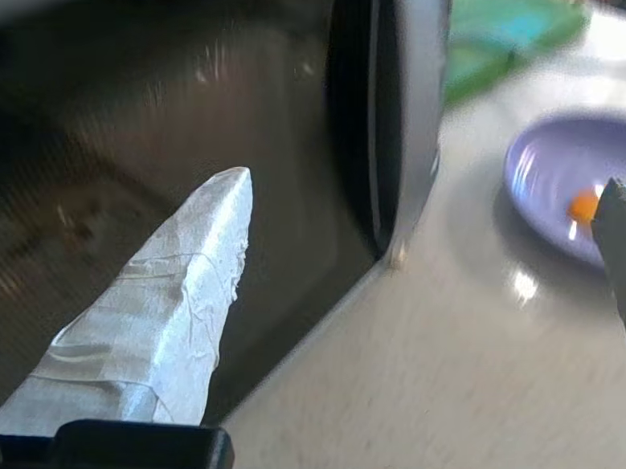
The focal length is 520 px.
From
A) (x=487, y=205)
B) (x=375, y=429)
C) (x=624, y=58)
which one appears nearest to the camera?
(x=375, y=429)

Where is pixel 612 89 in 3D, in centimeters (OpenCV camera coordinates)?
(32.1, -15.6, 51.4)

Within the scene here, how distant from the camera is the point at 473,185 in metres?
0.438

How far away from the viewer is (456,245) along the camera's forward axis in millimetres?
400

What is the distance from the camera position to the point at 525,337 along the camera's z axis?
344 millimetres

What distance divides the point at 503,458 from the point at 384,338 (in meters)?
0.105

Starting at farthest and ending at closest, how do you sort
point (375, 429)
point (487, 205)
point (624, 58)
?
point (624, 58) → point (487, 205) → point (375, 429)

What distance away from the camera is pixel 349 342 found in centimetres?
35.8

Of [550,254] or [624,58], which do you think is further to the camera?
[624,58]

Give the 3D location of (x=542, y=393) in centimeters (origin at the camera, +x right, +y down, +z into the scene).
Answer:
(14.7, 10.3, 31.8)

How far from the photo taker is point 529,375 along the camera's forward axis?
0.327 m

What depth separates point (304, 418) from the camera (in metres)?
0.328

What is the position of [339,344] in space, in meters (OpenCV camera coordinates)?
(0.019, 0.075, 0.357)

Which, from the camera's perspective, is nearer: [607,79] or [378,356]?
[378,356]

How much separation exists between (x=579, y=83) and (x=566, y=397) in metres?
0.361

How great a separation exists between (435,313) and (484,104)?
0.826 ft

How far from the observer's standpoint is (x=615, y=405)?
308mm

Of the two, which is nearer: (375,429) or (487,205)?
(375,429)

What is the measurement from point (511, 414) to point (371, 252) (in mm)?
141

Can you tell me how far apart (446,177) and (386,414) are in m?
0.219

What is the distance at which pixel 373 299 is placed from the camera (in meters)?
0.377

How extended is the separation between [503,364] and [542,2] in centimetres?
48.4

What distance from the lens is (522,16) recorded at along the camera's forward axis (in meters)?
0.576
